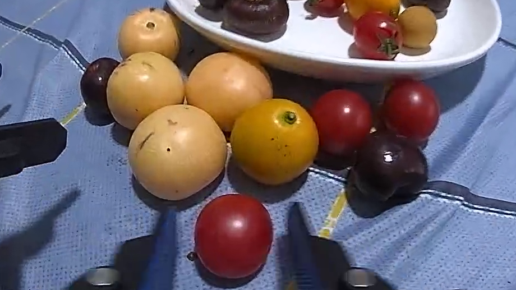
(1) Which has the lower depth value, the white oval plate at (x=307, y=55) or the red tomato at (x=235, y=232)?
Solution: I'd say the red tomato.
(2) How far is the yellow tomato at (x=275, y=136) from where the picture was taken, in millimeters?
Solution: The camera is 132 mm from the yellow tomato at (x=275, y=136).
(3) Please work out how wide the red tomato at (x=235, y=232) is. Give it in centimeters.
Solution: My estimate is 2.8 cm.
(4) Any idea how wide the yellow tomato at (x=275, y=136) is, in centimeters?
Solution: Somewhere near 3.5 cm.
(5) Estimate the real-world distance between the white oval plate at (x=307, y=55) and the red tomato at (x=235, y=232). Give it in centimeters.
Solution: Around 8.5 cm, point to point.
